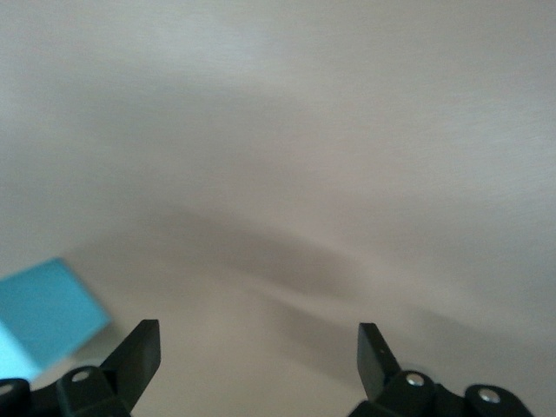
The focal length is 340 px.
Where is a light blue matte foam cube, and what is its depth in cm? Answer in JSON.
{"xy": [49, 313], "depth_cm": 21.9}
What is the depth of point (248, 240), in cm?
20.7
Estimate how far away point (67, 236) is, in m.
0.239
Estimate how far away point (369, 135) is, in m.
0.178
